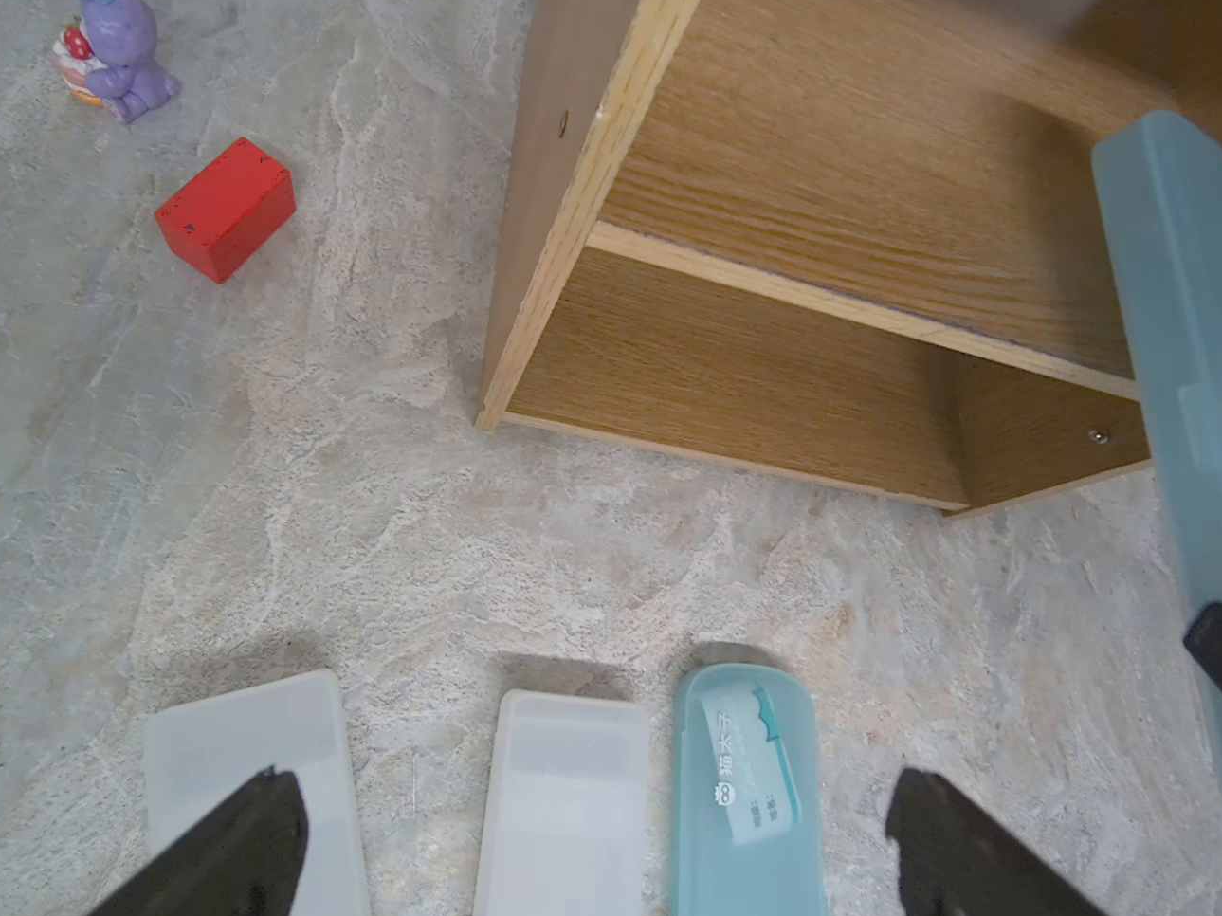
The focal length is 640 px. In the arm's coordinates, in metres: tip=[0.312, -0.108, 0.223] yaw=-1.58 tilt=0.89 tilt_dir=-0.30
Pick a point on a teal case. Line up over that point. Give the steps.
Teal case: at (749, 906)
Going straight down, the gripper lands at: (445, 729)
Gap right in the picture ≈ 0.140 m
Gap up in the picture ≈ -0.072 m
Picture right, in the arm's axes = (cos(yaw), sin(yaw)) = (cos(-1.58), sin(-1.58)) = (-0.009, -1.000)
Picture up, in the arm's axes = (-sin(yaw), cos(yaw)) = (1.000, -0.009)
Move = gap right × picture right + gap up × picture up = 0.140 × (-0.009, -1.000) + (-0.072) × (1.000, -0.009) = (-0.073, -0.139) m
New position = tip + move = (0.312, -0.108) + (-0.073, -0.139) = (0.239, -0.247) m
Length of the move = √((-0.073)² + (-0.139)²) = 0.157 m
Lined up to begin with (within 0.02 m)? 0.157 ≥ 0.02, so no
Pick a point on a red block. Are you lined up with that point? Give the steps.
Red block: at (237, 202)
Going straight down, the gripper lands at: (445, 729)
Gap right in the picture ≈ -0.116 m
Gap up in the picture ≈ 0.215 m
Picture right, in the arm's axes = (cos(yaw), sin(yaw)) = (cos(-1.58), sin(-1.58)) = (-0.009, -1.000)
Picture up, in the arm's axes = (-sin(yaw), cos(yaw)) = (1.000, -0.009)
Move = gap right × picture right + gap up × picture up = -0.116 × (-0.009, -1.000) + 0.215 × (1.000, -0.009) = (0.216, 0.114) m
New position = tip + move = (0.312, -0.108) + (0.216, 0.114) = (0.528, 0.006) m
Length of the move = √(0.216² + 0.114²) = 0.244 m
Lined up (within 0.02 m)? 0.244 ≥ 0.02, so no
